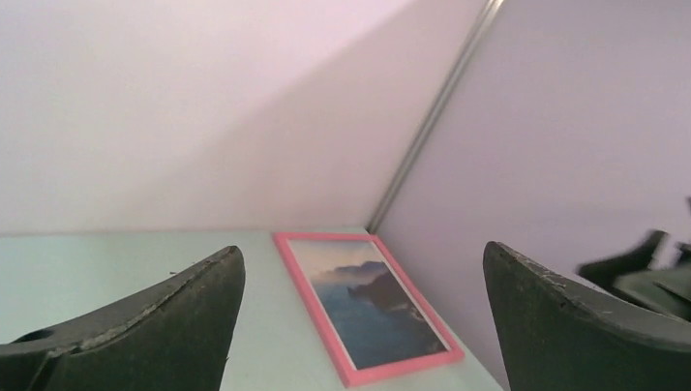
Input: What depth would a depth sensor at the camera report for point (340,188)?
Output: about 114.0 centimetres
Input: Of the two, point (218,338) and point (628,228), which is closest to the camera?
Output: point (218,338)
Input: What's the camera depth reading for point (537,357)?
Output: about 10.0 centimetres
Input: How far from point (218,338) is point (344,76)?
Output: about 85.3 centimetres
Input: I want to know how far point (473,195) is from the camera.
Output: about 105.8 centimetres
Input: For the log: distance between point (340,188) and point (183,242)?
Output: about 42.3 centimetres
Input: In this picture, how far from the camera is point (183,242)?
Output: about 91.3 centimetres
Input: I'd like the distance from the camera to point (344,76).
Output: about 92.2 centimetres
